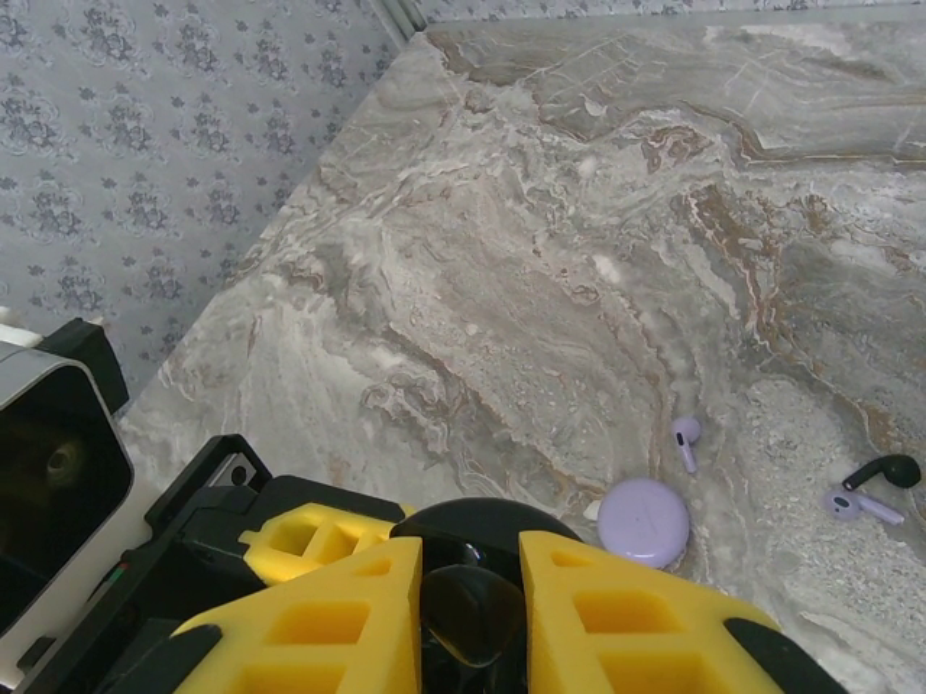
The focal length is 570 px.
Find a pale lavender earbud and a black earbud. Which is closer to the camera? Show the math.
Pale lavender earbud: pixel (686, 427), depth ≈ 32.9 cm
Black earbud: pixel (902, 470), depth ≈ 27.1 cm
Depths: 27.1 < 32.9
Closer to the camera: black earbud
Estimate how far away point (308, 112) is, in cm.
72.5
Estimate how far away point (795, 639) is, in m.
0.268
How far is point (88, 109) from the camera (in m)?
0.564
